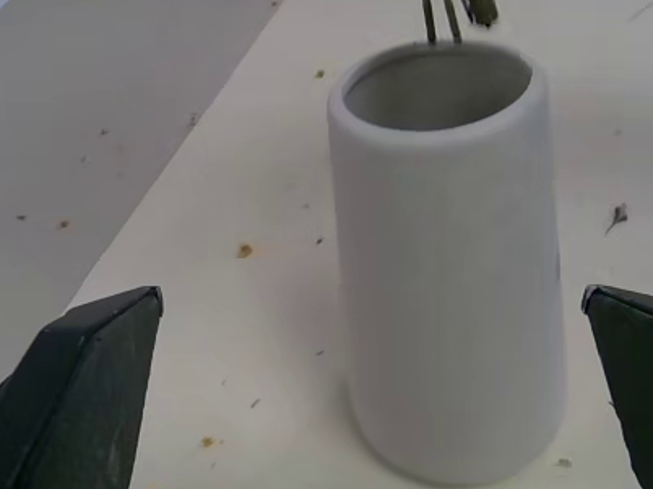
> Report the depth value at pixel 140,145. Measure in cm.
The depth is 48.1 centimetres.
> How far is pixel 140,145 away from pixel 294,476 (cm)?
~31.6 centimetres
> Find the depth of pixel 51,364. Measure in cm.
Depth: 7.0 centimetres.
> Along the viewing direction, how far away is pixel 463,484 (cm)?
Estimated at 22.5 centimetres.
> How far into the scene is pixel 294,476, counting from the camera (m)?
About 0.243 metres from the camera.
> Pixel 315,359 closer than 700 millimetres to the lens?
Yes.
